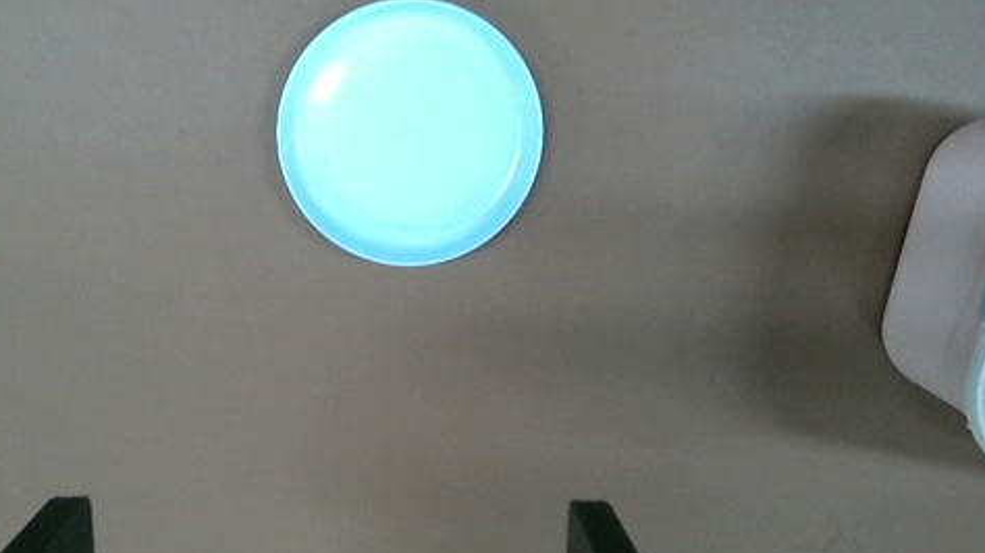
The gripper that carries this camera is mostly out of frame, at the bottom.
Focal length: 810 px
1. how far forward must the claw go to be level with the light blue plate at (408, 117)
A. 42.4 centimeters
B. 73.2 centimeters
A
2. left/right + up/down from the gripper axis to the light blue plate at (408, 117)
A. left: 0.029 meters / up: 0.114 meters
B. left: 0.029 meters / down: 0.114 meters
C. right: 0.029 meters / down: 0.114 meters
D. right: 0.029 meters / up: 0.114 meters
D
